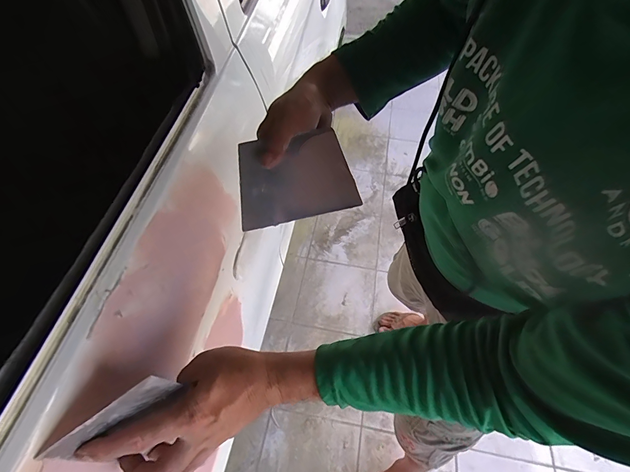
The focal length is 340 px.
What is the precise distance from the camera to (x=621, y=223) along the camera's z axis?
171 mm

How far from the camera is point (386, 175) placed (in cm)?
186.6

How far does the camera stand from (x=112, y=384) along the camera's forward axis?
0.333m

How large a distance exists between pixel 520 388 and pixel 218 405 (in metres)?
0.256

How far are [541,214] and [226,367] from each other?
0.951 ft

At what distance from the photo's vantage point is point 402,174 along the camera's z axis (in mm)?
1888

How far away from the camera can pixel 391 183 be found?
1.840 metres

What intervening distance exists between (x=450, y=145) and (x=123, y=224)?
348 mm

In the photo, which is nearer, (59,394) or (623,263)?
(623,263)

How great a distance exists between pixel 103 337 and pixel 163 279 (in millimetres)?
85

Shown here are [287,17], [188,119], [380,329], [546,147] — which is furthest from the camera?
[380,329]

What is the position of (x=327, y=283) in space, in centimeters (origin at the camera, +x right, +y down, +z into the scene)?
(5.4, 20.4, 146.8)

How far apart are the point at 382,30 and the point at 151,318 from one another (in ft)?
1.425

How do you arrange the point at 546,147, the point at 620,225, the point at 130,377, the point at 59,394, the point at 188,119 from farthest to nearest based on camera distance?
1. the point at 188,119
2. the point at 130,377
3. the point at 59,394
4. the point at 546,147
5. the point at 620,225

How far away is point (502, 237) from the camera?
0.894 feet

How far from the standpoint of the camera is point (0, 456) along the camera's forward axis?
257 mm

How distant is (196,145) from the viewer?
449mm

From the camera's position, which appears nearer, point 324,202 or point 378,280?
point 324,202

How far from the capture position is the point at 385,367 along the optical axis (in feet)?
1.041

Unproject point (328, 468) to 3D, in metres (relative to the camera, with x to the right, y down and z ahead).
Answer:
(0.043, 0.735, 1.083)

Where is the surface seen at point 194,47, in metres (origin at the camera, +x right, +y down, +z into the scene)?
(-0.192, -0.301, 0.546)

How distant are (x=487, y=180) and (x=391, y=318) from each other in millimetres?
1153
